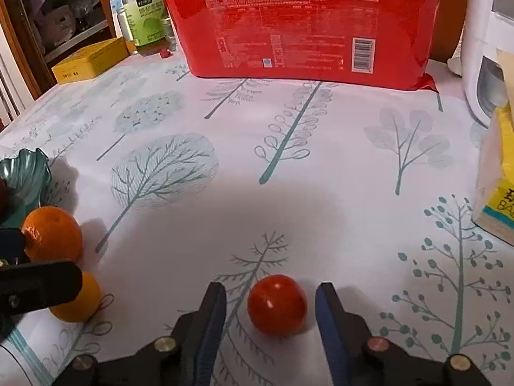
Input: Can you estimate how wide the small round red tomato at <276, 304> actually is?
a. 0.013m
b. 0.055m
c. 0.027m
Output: c.
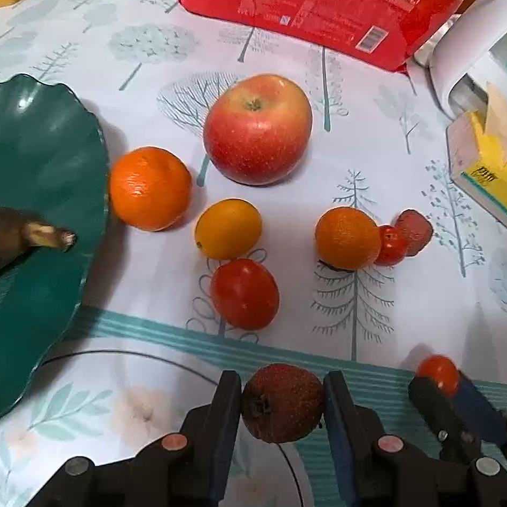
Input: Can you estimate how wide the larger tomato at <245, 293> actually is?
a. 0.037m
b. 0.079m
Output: a.
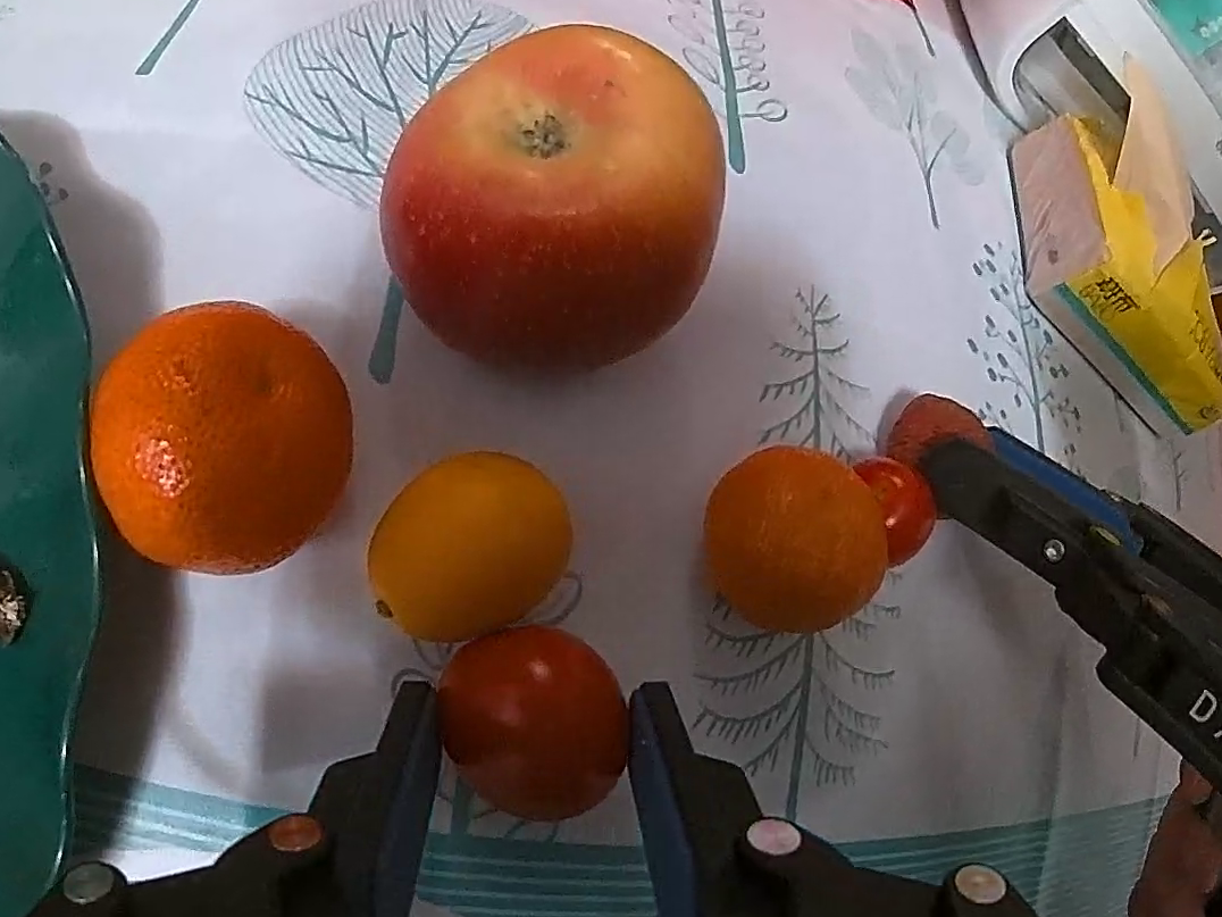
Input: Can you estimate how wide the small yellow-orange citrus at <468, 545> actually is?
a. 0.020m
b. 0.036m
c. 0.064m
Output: b.
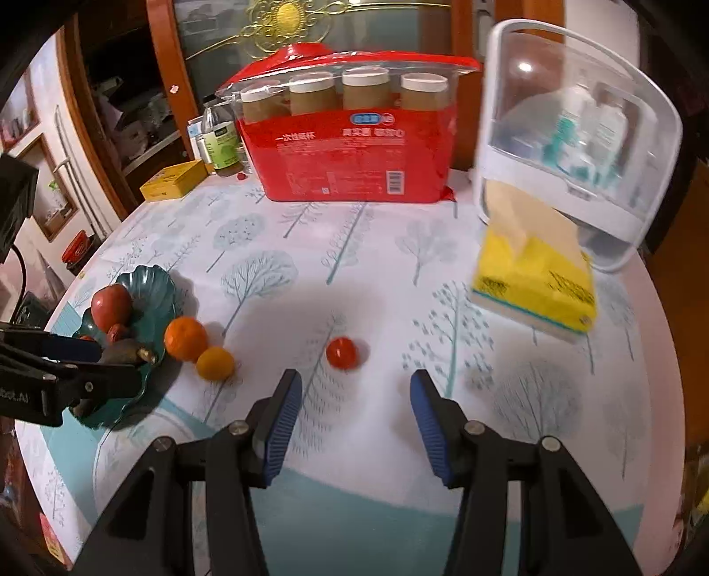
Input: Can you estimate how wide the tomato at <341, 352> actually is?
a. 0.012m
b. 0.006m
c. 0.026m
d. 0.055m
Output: c.
